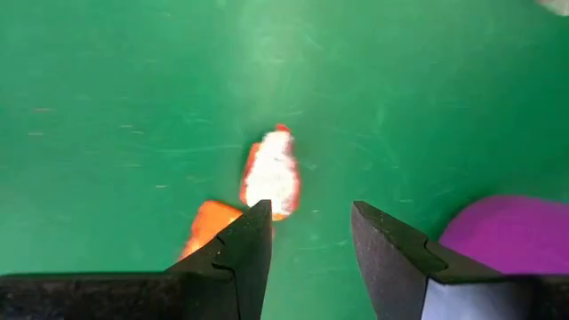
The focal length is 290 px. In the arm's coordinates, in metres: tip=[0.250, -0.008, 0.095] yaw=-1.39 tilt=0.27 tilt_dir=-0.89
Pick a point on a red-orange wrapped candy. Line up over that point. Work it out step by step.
Red-orange wrapped candy: at (271, 173)
Where the gripper would land: (273, 166)
Error right in the picture ≈ -0.001 m
Error up in the picture ≈ -0.006 m
Picture right, in the arm's axes = (cos(yaw), sin(yaw)) = (cos(-1.39), sin(-1.39)) = (0.180, -0.984)
Picture up, in the arm's axes = (-sin(yaw), cos(yaw)) = (0.984, 0.180)
Move = error right × picture right + error up × picture up = -0.001 × (0.180, -0.984) + (-0.006) × (0.984, 0.180) = (-0.006, 0.000) m
Target = tip + move = (0.250, -0.008) + (-0.006, 0.000) = (0.244, -0.008) m
Distance to move = √((-0.006)² + 0.000²) = 0.006 m
Lined up already (within 0.02 m)? 0.006 < 0.02, so yes
